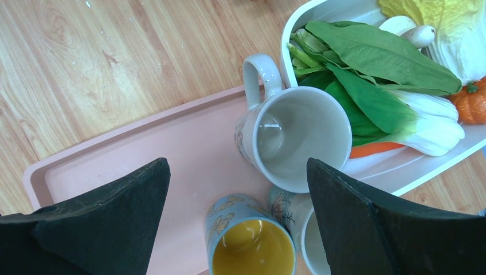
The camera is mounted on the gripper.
[request] Tell me the x, y, z offset in centimeters from the gripper's fingertips to the carrot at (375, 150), along camera axes x right, y down, z forward.
[reply] (21.0, 0.4, 22.1)
[request] What move, in centimeters along the camera axes (x right, y down, z forward), would bring the gripper's fingertips exactly to the small pumpkin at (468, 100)?
[reply] (35.3, -7.2, 22.2)
[request] Find the displacement vector from the gripper fingertips to the mug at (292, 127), in centimeters, with components along the camera axes, x right, y down, z forward.
[reply] (7.3, -2.9, 17.0)
